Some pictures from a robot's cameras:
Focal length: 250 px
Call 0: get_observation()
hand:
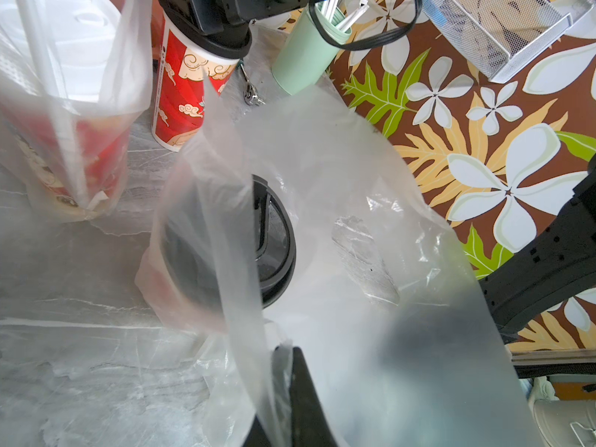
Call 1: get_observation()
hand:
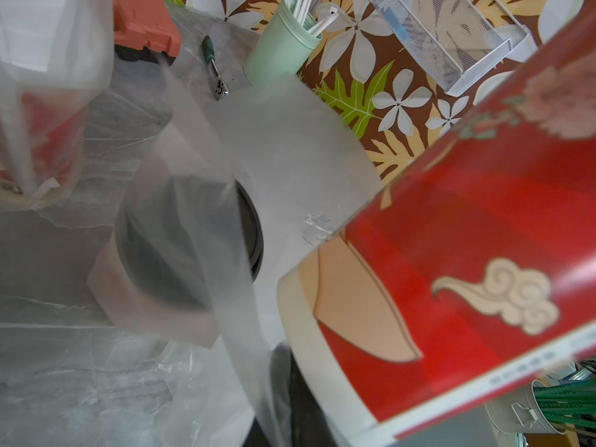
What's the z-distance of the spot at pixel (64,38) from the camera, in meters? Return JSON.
{"result_m": 0.129}
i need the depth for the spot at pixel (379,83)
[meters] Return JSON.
{"result_m": 0.693}
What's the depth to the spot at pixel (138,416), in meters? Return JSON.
{"result_m": 0.224}
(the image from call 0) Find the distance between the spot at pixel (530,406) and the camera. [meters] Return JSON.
{"result_m": 0.615}
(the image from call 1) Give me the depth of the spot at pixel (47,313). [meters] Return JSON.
{"result_m": 0.210}
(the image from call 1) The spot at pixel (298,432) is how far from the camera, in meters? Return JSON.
{"result_m": 0.060}
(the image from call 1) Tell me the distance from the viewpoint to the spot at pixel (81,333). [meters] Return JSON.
{"result_m": 0.220}
